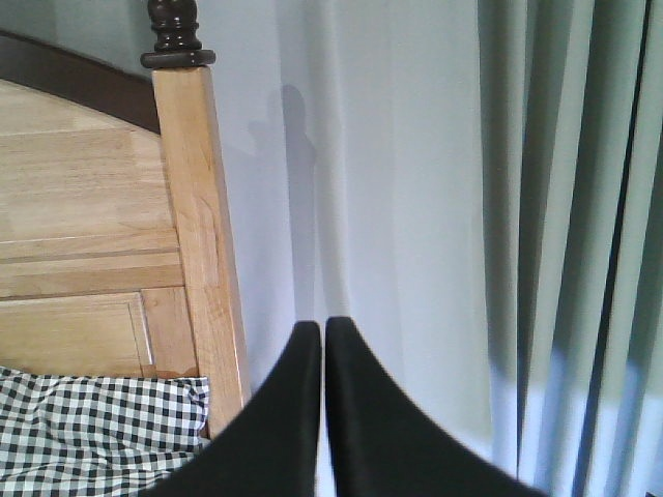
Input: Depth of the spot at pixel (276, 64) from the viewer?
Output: 77.5 cm
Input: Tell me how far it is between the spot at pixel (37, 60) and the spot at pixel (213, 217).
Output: 29.0 cm
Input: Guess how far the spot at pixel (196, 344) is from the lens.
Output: 75.2 cm
